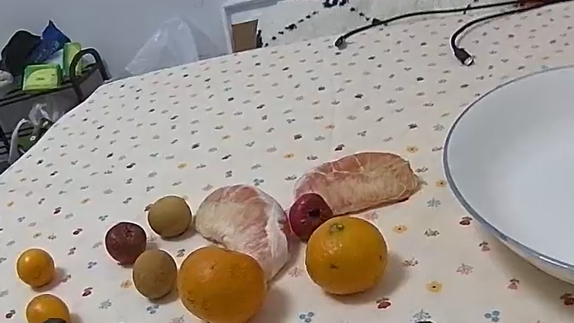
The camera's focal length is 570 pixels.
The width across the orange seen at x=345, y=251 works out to 4cm.
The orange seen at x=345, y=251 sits 26cm from the camera.
